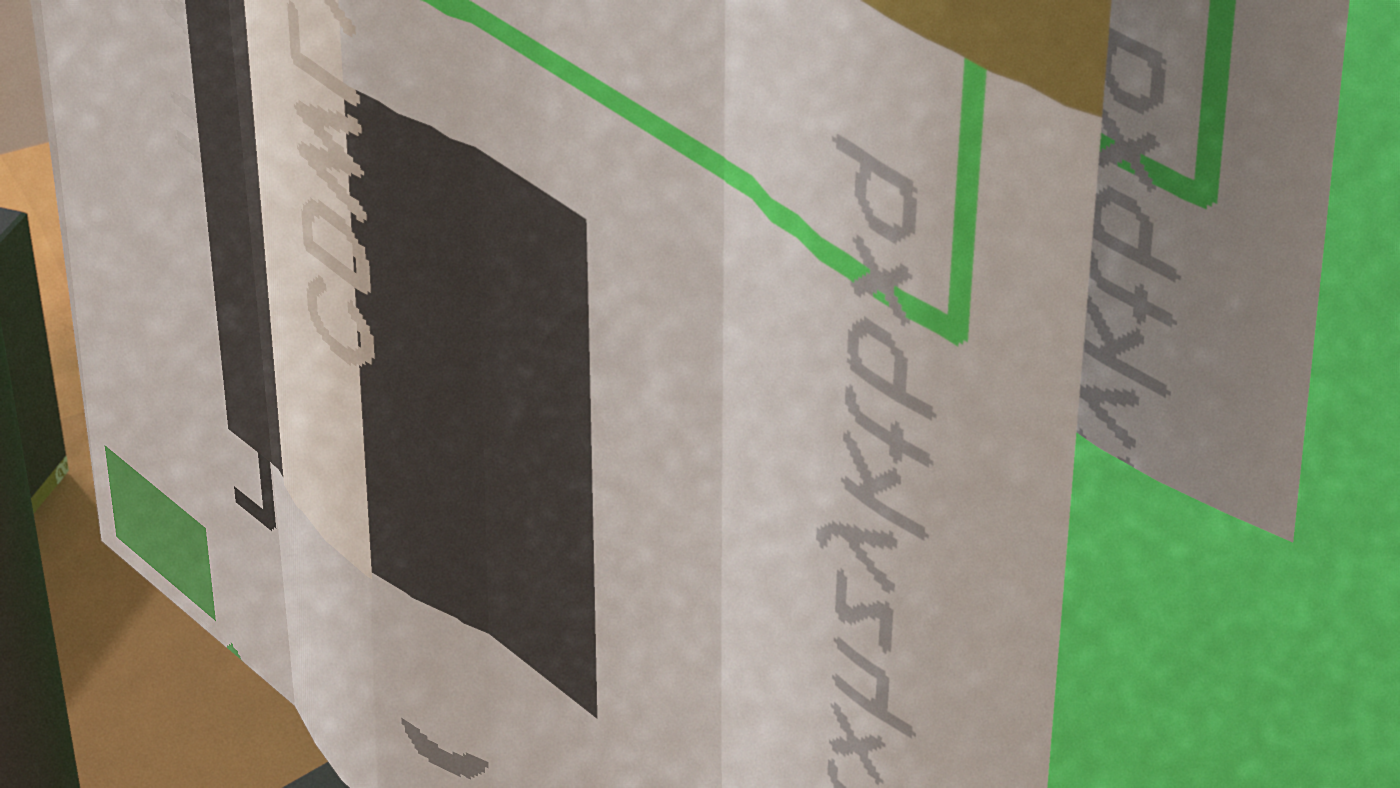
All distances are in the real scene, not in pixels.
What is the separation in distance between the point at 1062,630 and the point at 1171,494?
0.05 meters

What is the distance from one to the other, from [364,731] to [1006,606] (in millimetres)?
138

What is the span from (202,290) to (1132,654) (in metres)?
0.23

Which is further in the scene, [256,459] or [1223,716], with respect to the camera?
[1223,716]

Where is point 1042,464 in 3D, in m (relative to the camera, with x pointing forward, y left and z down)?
(0.308, -0.031, 0.006)

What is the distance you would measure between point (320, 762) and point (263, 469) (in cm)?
29.2

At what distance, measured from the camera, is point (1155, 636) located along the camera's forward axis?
600 mm

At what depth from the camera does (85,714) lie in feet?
2.40

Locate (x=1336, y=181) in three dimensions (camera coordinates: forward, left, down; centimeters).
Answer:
(51.3, -9.7, -3.2)

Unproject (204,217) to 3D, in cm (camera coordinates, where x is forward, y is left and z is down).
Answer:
(42.1, 6.2, -2.2)

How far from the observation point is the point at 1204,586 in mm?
581

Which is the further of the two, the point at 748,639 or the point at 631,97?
the point at 748,639

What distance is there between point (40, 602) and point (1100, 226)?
0.997 feet

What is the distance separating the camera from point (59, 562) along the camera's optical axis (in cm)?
77.3

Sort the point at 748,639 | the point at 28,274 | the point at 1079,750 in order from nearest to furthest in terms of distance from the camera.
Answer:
the point at 748,639 < the point at 1079,750 < the point at 28,274

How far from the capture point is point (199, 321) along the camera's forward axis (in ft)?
1.42

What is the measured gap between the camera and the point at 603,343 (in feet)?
1.18

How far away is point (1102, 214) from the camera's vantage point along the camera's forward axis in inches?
13.25

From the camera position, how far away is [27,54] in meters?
2.19

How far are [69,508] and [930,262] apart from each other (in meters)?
0.51

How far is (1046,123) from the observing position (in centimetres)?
28.8

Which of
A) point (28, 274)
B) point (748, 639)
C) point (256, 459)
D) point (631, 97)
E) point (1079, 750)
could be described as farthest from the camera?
point (28, 274)
